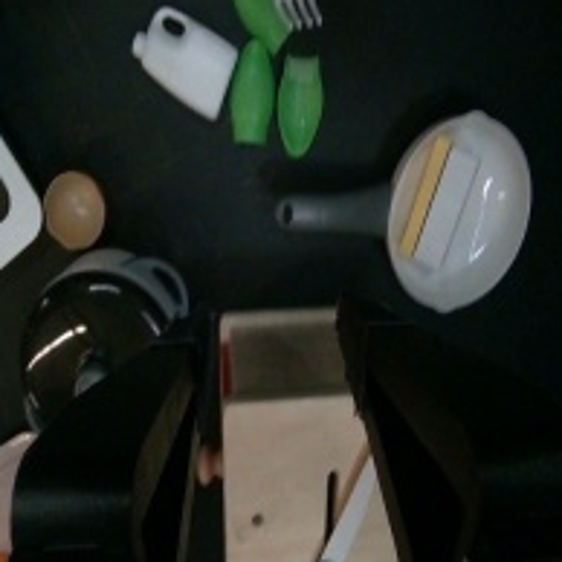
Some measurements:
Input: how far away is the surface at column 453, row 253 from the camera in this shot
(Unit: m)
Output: The camera is 0.389 metres from the surface at column 453, row 253.
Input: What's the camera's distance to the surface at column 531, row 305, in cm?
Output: It's about 42.7 centimetres away.
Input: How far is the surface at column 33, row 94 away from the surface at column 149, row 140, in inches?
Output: ~3.4 inches
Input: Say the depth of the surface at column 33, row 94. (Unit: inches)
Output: It's 12.5 inches away.
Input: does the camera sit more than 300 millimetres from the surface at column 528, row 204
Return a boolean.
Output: true
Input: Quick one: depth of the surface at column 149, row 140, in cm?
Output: Maybe 34.1 centimetres.
